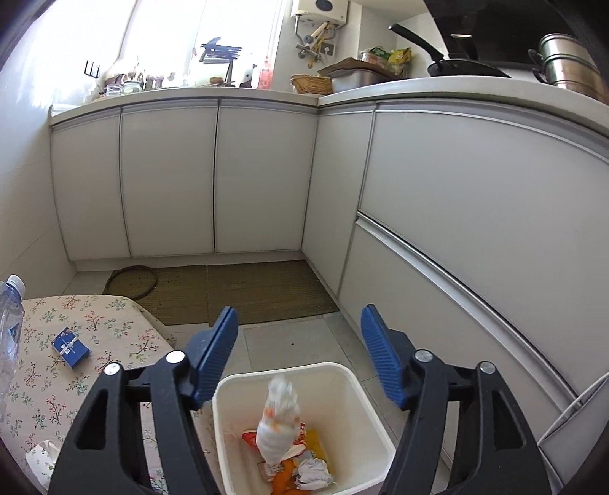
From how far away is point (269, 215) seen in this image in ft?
3.315

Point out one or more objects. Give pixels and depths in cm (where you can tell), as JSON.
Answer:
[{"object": "round hoop", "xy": [131, 282]}, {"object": "brown mat", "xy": [244, 293], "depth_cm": 92.3}, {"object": "white trash bin", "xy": [362, 398], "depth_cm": 30.2}]

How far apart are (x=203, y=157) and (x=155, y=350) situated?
28.35 inches

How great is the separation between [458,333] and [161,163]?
104.7cm

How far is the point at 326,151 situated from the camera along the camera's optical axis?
2.727 feet

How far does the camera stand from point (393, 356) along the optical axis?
0.250ft

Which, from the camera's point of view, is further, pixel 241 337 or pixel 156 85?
pixel 156 85

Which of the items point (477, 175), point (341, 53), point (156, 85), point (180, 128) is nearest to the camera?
point (477, 175)

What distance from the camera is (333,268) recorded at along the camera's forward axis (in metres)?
0.833

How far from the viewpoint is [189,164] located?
2.600 ft

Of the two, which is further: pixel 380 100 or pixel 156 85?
pixel 156 85

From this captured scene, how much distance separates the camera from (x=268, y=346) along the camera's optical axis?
70.4cm

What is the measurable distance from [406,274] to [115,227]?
1.087 m

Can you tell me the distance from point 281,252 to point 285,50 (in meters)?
1.282

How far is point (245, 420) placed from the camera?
13.89 inches

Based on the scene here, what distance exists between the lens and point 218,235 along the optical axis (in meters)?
0.974

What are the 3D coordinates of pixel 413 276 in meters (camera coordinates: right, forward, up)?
(0.250, 0.471, -0.053)

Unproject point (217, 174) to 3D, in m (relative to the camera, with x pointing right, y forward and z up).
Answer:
(-0.325, 0.853, 0.305)
